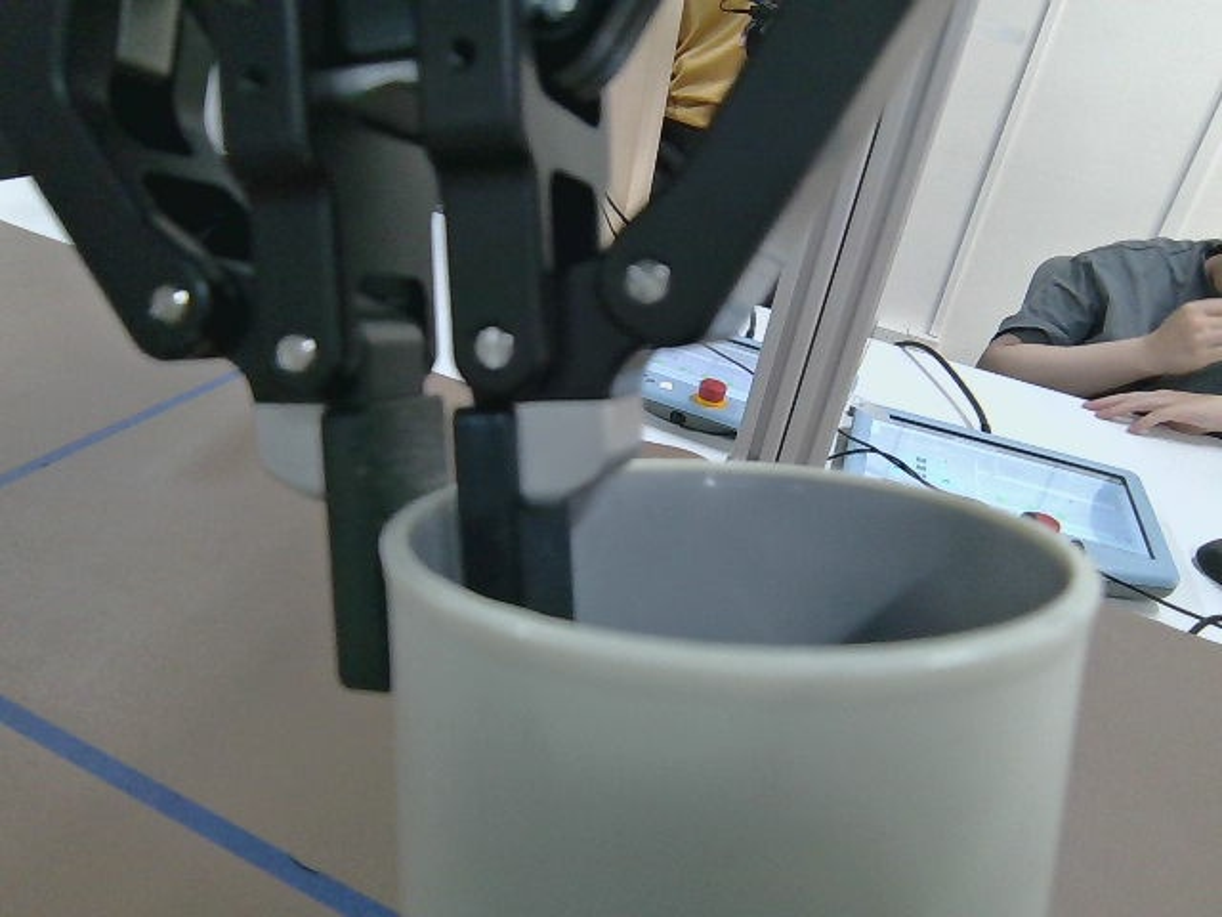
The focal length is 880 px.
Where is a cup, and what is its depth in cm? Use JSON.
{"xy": [799, 705], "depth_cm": 8.1}
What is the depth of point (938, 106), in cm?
48.3
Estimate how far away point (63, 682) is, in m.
0.40
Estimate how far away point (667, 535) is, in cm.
16.0
